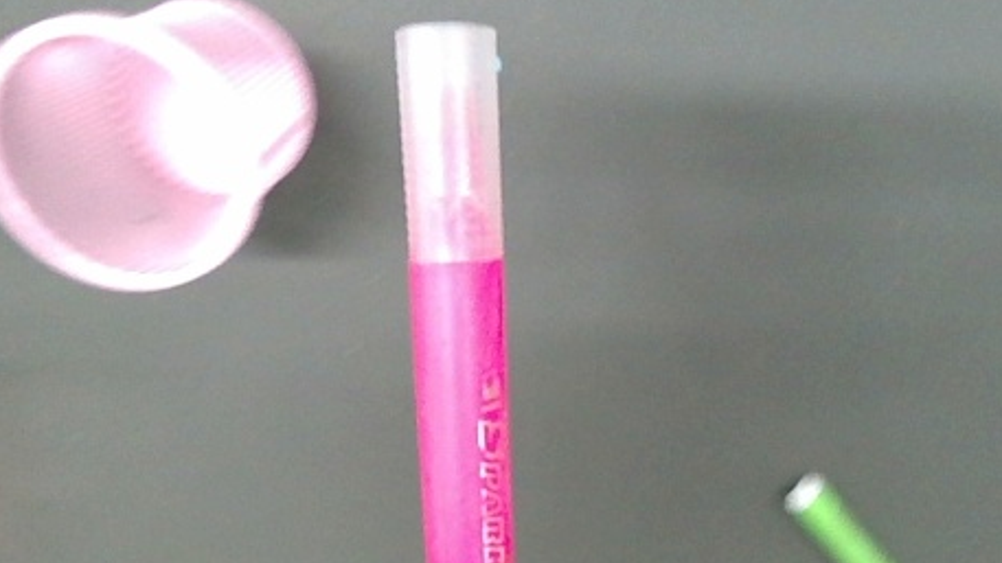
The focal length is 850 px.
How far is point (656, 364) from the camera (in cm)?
42.2
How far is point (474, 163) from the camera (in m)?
0.133
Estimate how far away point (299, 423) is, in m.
0.441
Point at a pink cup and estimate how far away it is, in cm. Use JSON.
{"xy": [130, 141], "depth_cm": 35.4}
